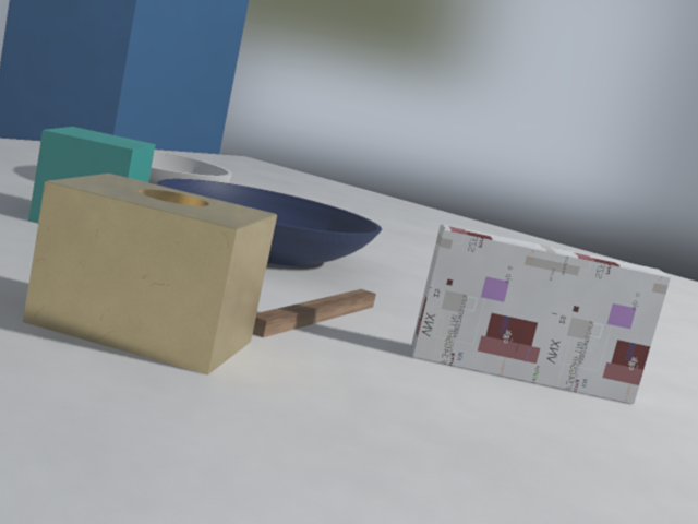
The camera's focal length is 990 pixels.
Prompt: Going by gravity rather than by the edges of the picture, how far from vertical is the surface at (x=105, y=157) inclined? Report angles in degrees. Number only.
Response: 0

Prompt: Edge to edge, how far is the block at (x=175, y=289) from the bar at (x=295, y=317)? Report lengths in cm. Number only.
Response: 1.1

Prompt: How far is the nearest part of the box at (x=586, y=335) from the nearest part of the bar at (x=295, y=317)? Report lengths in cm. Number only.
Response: 4.5

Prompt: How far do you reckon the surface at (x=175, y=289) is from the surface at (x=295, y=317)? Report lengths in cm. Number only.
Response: 10.0

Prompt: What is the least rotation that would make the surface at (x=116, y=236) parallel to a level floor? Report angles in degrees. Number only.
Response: 90

